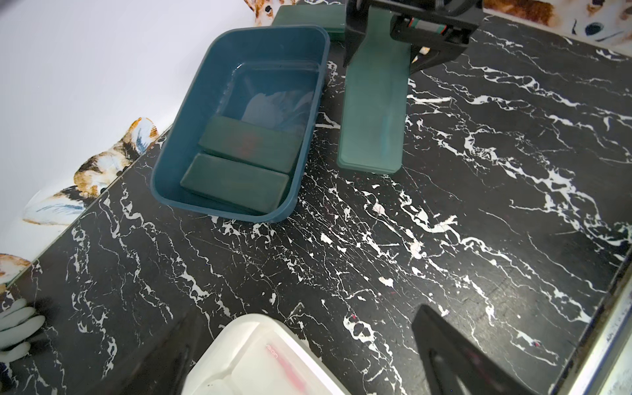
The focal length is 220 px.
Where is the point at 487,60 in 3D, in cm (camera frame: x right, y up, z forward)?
(31.4, 21.8, 39.0)

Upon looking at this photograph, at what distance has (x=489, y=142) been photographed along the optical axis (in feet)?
1.116

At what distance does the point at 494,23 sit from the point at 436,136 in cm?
25.8

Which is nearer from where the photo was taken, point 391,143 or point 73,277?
point 391,143

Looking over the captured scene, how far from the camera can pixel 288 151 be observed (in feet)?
1.190

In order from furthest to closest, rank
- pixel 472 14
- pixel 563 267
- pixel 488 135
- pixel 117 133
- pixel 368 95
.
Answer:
pixel 117 133 → pixel 488 135 → pixel 563 267 → pixel 368 95 → pixel 472 14

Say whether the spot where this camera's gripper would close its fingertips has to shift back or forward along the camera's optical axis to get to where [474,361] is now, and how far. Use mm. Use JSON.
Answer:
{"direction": "back", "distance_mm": 28}

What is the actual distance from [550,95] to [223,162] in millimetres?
535

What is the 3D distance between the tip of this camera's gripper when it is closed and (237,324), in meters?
0.200

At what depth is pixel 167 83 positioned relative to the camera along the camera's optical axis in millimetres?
475

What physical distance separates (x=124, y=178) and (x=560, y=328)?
73.1 cm

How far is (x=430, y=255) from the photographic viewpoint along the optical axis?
304 mm

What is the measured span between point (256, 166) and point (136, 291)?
0.925 feet

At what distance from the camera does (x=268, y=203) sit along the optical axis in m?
0.336

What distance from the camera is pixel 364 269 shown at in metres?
0.315

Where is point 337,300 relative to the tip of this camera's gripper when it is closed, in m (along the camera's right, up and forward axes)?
(0.040, -0.090, 0.212)

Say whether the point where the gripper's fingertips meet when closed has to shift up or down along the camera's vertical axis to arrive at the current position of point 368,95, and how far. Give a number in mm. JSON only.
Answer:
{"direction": "up", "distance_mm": 145}

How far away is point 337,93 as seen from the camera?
42.8cm

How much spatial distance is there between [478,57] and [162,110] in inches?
25.31

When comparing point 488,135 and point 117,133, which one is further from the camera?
point 117,133

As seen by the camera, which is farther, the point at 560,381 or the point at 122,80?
the point at 122,80

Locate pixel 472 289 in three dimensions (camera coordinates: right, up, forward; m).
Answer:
(0.209, -0.116, 0.282)

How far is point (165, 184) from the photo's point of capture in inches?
14.33

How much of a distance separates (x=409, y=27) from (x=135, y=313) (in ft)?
1.661

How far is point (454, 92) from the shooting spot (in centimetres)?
38.1

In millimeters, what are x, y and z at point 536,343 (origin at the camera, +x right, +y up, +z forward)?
(261, -162, 253)

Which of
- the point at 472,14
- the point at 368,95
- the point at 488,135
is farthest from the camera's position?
the point at 488,135
